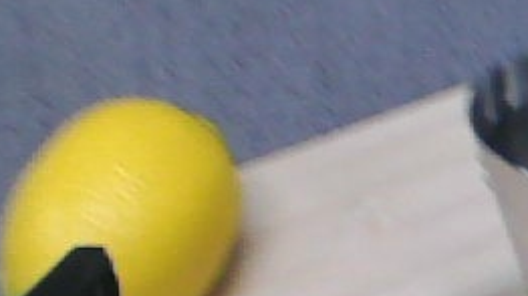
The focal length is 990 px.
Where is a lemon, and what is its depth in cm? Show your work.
Location: (134, 178)
Opposite edges: (21, 176), (226, 261)
Span in the image = sqrt((226 - 21)^2 + (261 - 176)^2) = 222 px
Real span ≈ 6.8 cm
Depth = focal length * real span / span in the image = 990 * 6.8 / 222 = 30.3 cm
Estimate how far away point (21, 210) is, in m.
0.295
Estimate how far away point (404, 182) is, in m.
0.375
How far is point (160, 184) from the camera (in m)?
0.297
